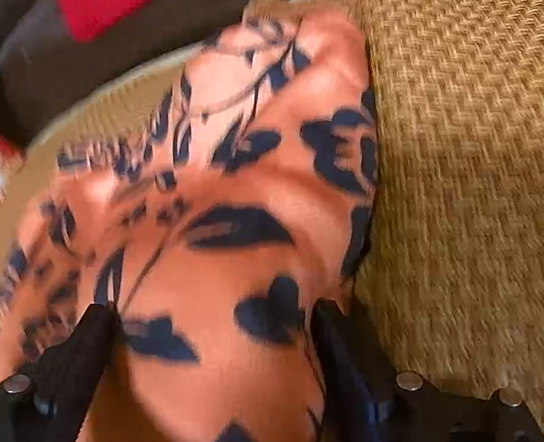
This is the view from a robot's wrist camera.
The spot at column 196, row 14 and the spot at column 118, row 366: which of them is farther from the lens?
It would be the spot at column 196, row 14.
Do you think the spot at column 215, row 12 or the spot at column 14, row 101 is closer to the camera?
The spot at column 215, row 12, I think.
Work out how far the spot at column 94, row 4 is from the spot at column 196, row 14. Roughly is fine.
Estimated: 0.14 metres.
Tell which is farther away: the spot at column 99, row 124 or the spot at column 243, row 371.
The spot at column 99, row 124, it's more distant.
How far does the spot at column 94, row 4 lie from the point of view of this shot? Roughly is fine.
Estimated at 0.37 metres.
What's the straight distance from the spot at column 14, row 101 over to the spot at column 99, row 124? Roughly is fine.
It's about 0.30 metres.
